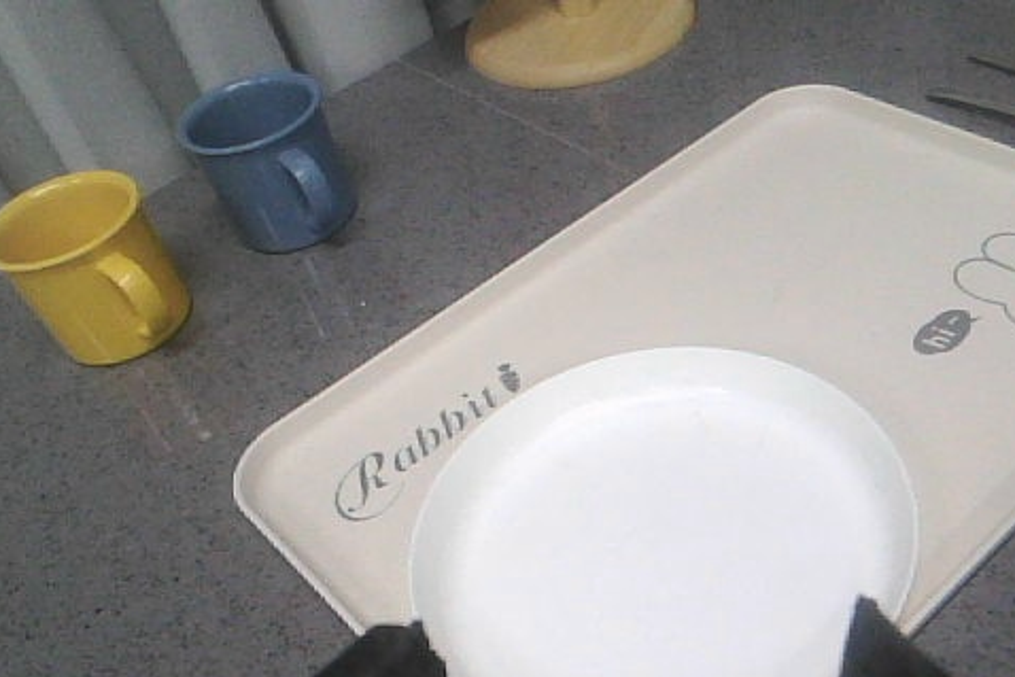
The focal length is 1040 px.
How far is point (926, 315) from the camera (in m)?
0.456
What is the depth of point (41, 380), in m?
0.521
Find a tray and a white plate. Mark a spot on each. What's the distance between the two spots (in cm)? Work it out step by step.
Tray: at (992, 296), depth: about 45.7 cm
White plate: at (648, 546), depth: about 39.2 cm
Gap in the image plane: about 18.3 cm
Depth gap = 45.7 - 39.2 = 6.5 cm
Total distance = sqrt(gap in the image plane^2 + depth gap^2) = sqrt(18.3^2 + 6.5^2) = 19.4 cm
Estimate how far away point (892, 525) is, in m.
0.370
